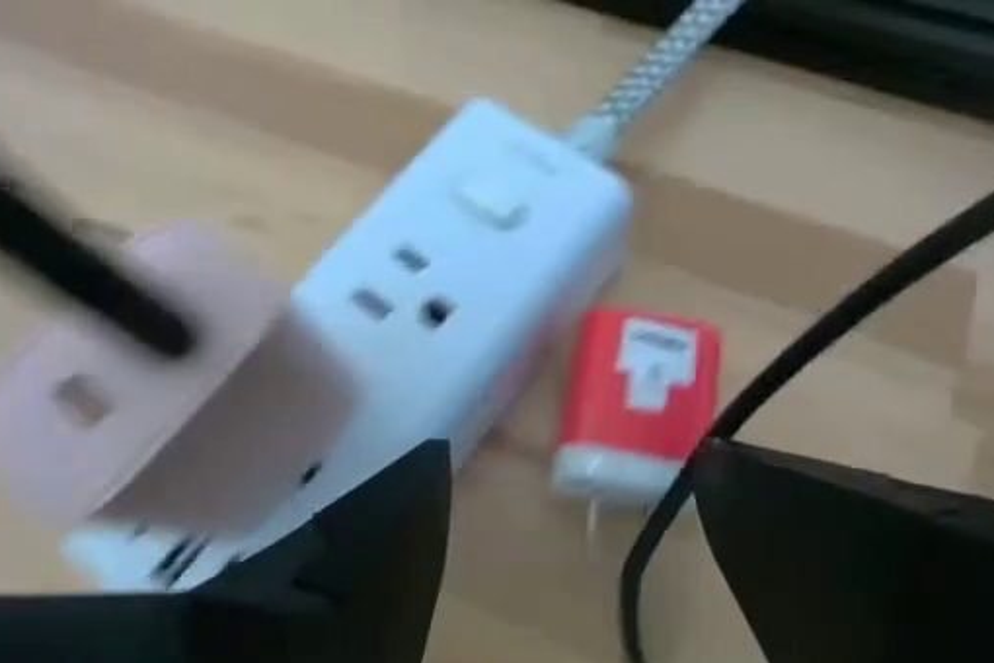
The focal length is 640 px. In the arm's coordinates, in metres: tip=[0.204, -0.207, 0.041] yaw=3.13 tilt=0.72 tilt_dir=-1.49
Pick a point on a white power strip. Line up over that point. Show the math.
White power strip: at (451, 254)
Going straight down, the gripper lands at: (569, 496)
Error right in the image ≈ -0.024 m
Error up in the image ≈ 0.047 m
Image right, in the arm's axes = (cos(yaw), sin(yaw)) = (cos(3.13), sin(3.13)) = (-1.000, 0.012)
Image up, in the arm's axes = (-sin(yaw), cos(yaw)) = (-0.012, -1.000)
Move = error right × image right + error up × image up = -0.024 × (-1.000, 0.012) + 0.047 × (-0.012, -1.000) = (0.023, -0.047) m
New position = tip + move = (0.204, -0.207) + (0.023, -0.047) = (0.227, -0.254) m
Length of the move = √(0.023² + (-0.047)²) = 0.052 m
Lined up already (within 0.02 m)? 0.052 ≥ 0.02, so no
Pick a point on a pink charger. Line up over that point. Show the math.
Pink charger: at (158, 390)
Going straight down, the gripper lands at: (569, 496)
Error right in the image ≈ -0.054 m
Error up in the image ≈ 0.003 m
Image right, in the arm's axes = (cos(yaw), sin(yaw)) = (cos(3.13), sin(3.13)) = (-1.000, 0.012)
Image up, in the arm's axes = (-sin(yaw), cos(yaw)) = (-0.012, -1.000)
Move = error right × image right + error up × image up = -0.054 × (-1.000, 0.012) + 0.003 × (-0.012, -1.000) = (0.054, -0.004) m
New position = tip + move = (0.204, -0.207) + (0.054, -0.004) = (0.258, -0.211) m
Length of the move = √(0.054² + (-0.004)²) = 0.054 m
Lined up already (within 0.02 m)? 0.054 ≥ 0.02, so no
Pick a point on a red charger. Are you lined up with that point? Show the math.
Red charger: at (636, 398)
Going straight down, the gripper lands at: (569, 496)
Error right in the image ≈ 0.016 m
Error up in the image ≈ 0.020 m
Image right, in the arm's axes = (cos(yaw), sin(yaw)) = (cos(3.13), sin(3.13)) = (-1.000, 0.012)
Image up, in the arm's axes = (-sin(yaw), cos(yaw)) = (-0.012, -1.000)
Move = error right × image right + error up × image up = 0.016 × (-1.000, 0.012) + 0.020 × (-0.012, -1.000) = (-0.016, -0.020) m
New position = tip + move = (0.204, -0.207) + (-0.016, -0.020) = (0.188, -0.227) m
Length of the move = √((-0.016)² + (-0.020)²) = 0.026 m
Lined up (within 0.02 m)? 0.026 ≥ 0.02, so no
